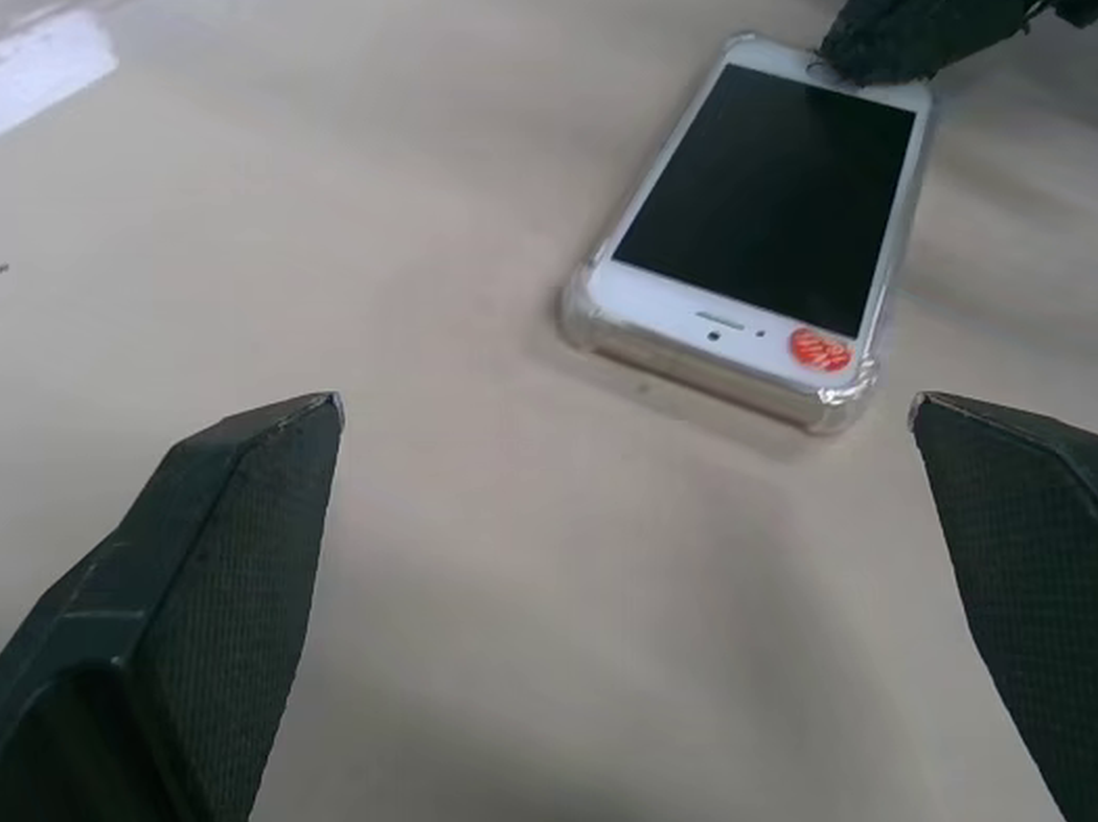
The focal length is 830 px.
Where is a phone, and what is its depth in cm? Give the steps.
Pixel: (737, 281)
Endpoints: (647, 177), (898, 269)
Apparent size = √((898 − 647)² + (269 − 177)²) = 267 px
True size ≈ 5.4 cm
Depth = focal length × true size / apparent size = 830 × 5.4 / 267 = 16.8 cm
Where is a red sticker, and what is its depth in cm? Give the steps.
Pixel: (820, 354)
Endpoints: (791, 341), (847, 364)
Apparent size = √((847 − 791)² + (364 − 341)²) = 61 px
True size ≈ 1.0 cm
Depth = focal length × true size / apparent size = 830 × 1.0 / 61 = 13.6 cm
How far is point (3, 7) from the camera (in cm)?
21.1
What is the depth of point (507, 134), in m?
0.184
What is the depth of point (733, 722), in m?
0.105
